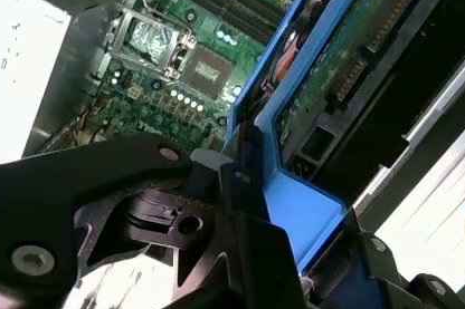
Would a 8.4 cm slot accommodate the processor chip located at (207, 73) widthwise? Yes.
